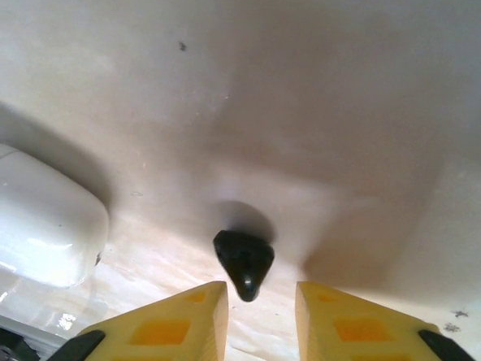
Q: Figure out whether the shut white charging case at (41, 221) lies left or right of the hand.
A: Left.
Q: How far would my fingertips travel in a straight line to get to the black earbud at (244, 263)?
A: 1.7 cm.
